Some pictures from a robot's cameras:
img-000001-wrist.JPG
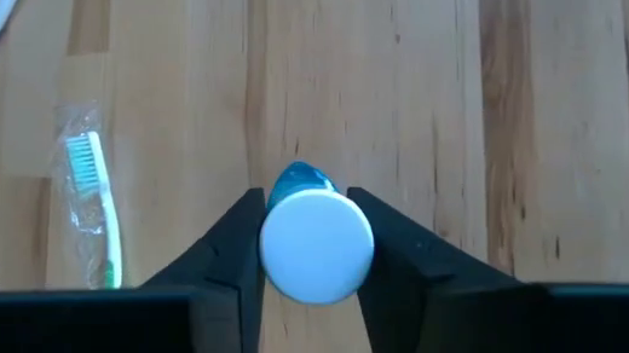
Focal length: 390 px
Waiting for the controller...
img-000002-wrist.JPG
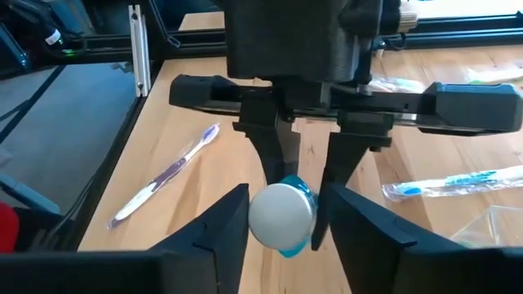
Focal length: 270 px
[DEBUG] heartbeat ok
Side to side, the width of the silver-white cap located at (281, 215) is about 2.2 centimetres.
